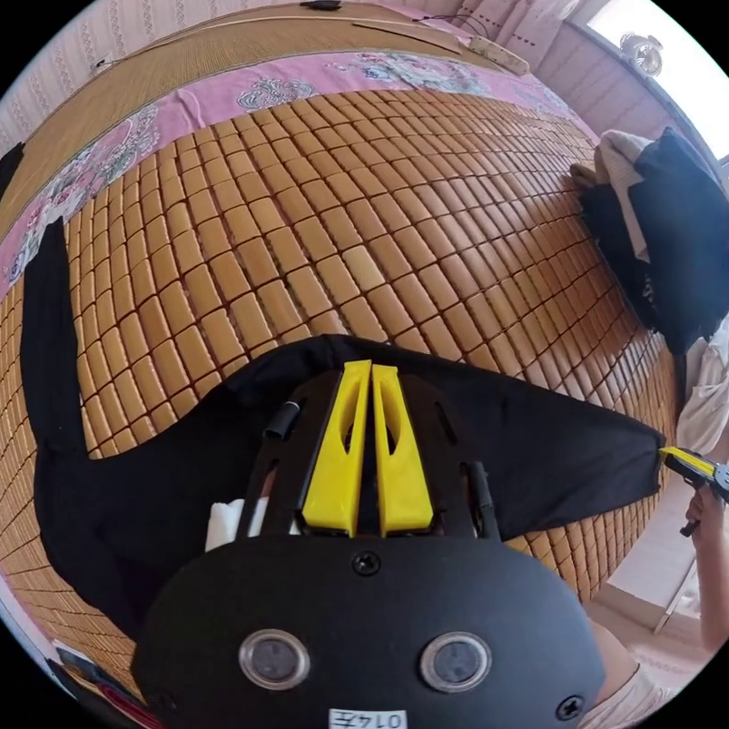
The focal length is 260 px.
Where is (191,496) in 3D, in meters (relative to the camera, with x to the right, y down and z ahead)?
(-0.132, 0.099, 0.153)

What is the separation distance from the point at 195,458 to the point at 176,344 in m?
0.090

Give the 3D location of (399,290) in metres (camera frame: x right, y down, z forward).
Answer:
(0.030, -0.064, 0.215)

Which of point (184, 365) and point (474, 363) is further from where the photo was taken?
point (474, 363)

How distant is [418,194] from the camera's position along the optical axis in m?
0.230

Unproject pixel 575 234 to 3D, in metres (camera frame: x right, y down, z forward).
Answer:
(0.309, -0.192, 0.268)

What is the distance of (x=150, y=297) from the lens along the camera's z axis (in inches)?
6.76

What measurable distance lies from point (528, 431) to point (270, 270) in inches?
10.80

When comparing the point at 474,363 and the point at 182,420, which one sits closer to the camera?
the point at 182,420

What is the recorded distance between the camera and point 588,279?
0.262 metres

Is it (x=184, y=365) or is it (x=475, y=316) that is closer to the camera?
(x=184, y=365)

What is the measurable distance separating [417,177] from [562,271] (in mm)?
213

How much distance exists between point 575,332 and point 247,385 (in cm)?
35.2

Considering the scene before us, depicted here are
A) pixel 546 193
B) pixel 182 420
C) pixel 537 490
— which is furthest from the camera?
pixel 546 193

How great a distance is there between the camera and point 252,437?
16.6 centimetres

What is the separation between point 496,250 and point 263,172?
0.838ft

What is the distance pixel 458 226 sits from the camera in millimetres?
233

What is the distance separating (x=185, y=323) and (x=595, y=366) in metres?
0.449

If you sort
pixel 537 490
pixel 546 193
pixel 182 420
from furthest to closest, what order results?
pixel 546 193, pixel 537 490, pixel 182 420

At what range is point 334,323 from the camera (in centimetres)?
20.4

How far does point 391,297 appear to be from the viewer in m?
0.213

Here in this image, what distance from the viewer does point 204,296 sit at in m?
0.181

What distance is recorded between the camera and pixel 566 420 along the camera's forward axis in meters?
0.221
